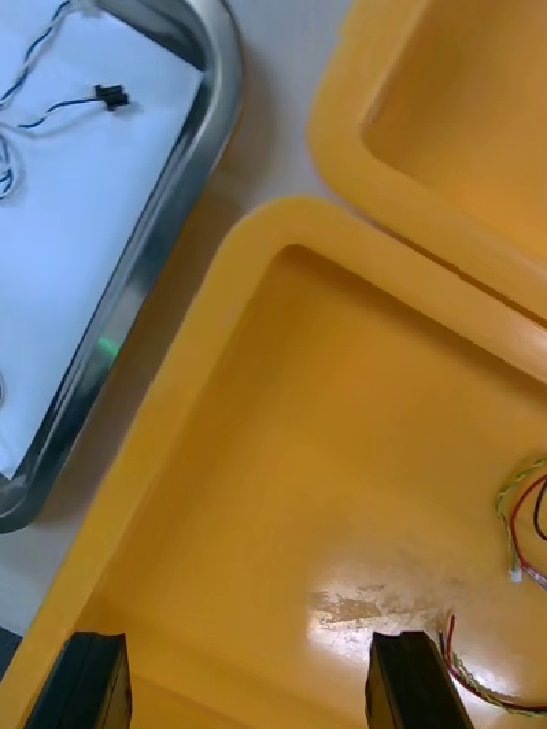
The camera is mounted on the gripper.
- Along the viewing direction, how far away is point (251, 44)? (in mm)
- 214 millimeters
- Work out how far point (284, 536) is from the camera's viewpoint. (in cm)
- 27.7 centimeters
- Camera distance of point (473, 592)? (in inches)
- 11.1 inches
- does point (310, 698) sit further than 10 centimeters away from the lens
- yes
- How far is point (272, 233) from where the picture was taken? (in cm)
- 16.8 centimeters
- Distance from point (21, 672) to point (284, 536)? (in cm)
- 13.7 centimeters
